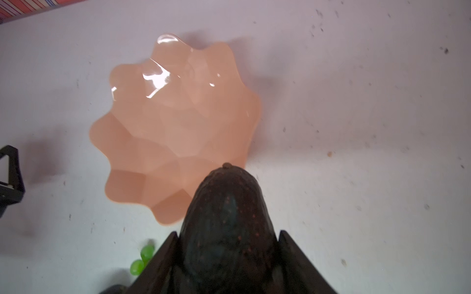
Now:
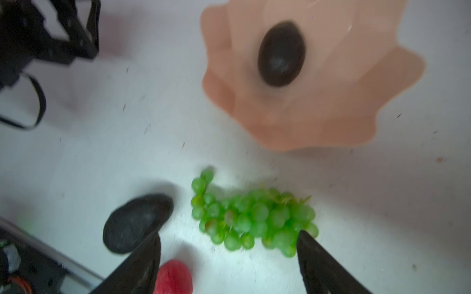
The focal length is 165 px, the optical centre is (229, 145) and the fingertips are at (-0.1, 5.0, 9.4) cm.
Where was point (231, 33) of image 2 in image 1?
[126, 128]
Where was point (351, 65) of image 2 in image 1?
[227, 109]
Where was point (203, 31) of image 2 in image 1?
[97, 143]
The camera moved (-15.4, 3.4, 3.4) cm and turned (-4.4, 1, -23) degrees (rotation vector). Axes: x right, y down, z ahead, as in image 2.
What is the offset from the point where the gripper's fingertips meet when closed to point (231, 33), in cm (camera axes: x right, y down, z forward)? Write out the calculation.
In image 1: (126, 128)
Lens distortion: small
With the camera's turn undone = (126, 128) rotated by (4.4, -1, 23) degrees = (138, 74)
Parallax in x = 138 - 231 = -93 px
Pixels from centre = 138 - 229 = -91 px
Depth = (focal length · move right - pixels from centre · move ahead) / parallax = (165 · (-15.4) - (-91) · 3.4) / (-93) = (-2541 - (-309.4)) / (-93) = -2231.6 / (-93) = 24.0 cm
Right of the camera ≈ 0.2 cm
Down from the camera ≈ -15.3 cm
From the fingertips = (right, down, depth) - fingertips = (0.2, -15.3, 24.0) - (-0.1, 5.0, 9.4) = (0.3, -20.3, 14.6) cm
Between the fingers? no
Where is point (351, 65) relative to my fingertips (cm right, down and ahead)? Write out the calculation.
In image 1: (227, 109)
Lens distortion: small
With the camera's turn undone = (227, 109) rotated by (4.4, -1, 23) degrees = (241, 97)
Parallax in x = 241 - 351 = -110 px
Pixels from centre = 241 - 229 = 12 px
Depth = (focal length · move right - pixels from centre · move ahead) / parallax = (165 · (-15.4) - 12 · 3.4) / (-110) = (-2541 - 40.8) / (-110) = -2581.8 / (-110) = 23.5 cm
Right of the camera ≈ 17.4 cm
Down from the camera ≈ -10.7 cm
From the fingertips = (right, down, depth) - fingertips = (17.4, -10.7, 23.5) - (-0.1, 5.0, 9.4) = (17.5, -15.7, 14.1) cm
Between the fingers? no
